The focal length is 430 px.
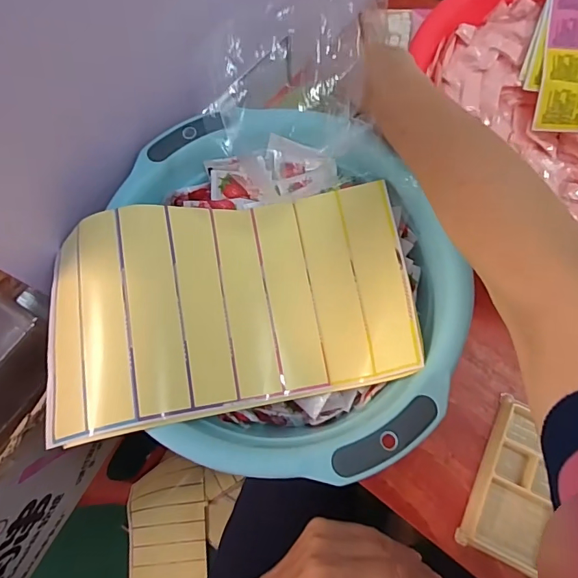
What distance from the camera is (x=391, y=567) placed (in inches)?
9.35

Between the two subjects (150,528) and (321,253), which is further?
(150,528)

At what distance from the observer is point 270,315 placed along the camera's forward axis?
375 mm

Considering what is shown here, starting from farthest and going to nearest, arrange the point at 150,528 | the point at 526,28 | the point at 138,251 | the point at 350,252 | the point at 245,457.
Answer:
the point at 150,528 → the point at 526,28 → the point at 350,252 → the point at 138,251 → the point at 245,457

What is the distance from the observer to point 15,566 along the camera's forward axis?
1.775ft

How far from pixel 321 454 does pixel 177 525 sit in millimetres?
825

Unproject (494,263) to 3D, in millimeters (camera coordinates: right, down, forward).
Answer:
(124, -15, 257)

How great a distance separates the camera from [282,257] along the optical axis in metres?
0.388

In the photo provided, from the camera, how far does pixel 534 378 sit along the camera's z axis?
0.234m

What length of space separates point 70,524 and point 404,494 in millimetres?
766

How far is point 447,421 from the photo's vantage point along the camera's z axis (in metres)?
0.403

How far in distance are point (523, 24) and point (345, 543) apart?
49.9 centimetres

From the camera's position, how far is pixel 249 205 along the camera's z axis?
40.1 centimetres

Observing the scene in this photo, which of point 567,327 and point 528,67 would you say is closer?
point 567,327

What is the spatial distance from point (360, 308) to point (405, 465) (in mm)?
154

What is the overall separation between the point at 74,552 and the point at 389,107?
3.225 ft

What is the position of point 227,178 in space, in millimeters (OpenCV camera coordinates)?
(-58, -104, 402)

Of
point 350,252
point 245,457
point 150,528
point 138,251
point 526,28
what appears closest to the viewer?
point 245,457

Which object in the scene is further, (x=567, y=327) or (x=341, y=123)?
(x=341, y=123)

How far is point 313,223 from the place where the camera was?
39.4 centimetres

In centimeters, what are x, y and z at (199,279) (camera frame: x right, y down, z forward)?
(-7.5, -0.8, 35.5)

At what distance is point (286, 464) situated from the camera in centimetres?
29.7

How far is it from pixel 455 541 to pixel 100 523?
793mm
